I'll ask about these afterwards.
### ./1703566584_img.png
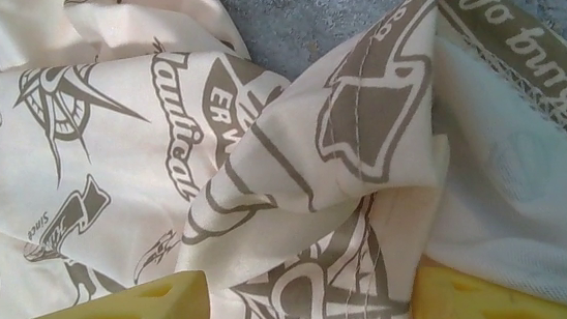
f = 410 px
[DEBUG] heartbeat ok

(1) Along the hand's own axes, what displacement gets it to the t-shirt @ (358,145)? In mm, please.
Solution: right 10 millimetres; up 33 millimetres; forward 7 millimetres
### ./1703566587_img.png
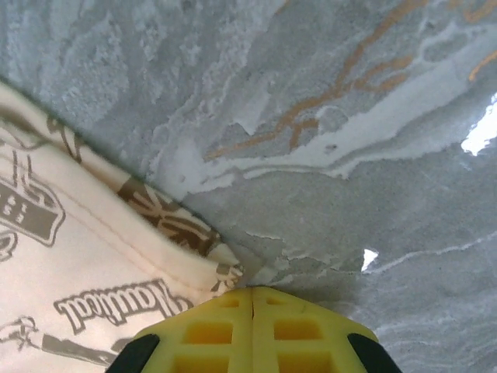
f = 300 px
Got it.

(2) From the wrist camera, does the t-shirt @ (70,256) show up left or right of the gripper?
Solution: left
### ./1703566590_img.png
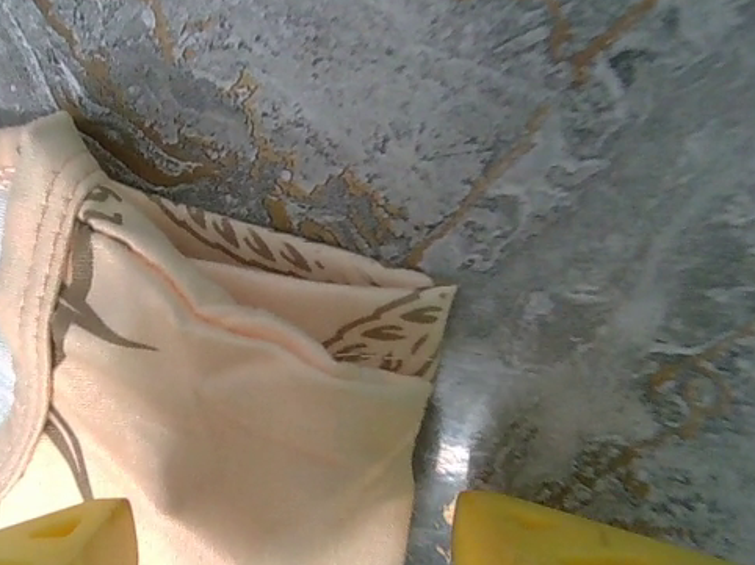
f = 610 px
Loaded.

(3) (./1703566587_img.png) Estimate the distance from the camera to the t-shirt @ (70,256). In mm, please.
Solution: 98 millimetres
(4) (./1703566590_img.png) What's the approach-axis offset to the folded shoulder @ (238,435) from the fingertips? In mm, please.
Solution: 10 millimetres
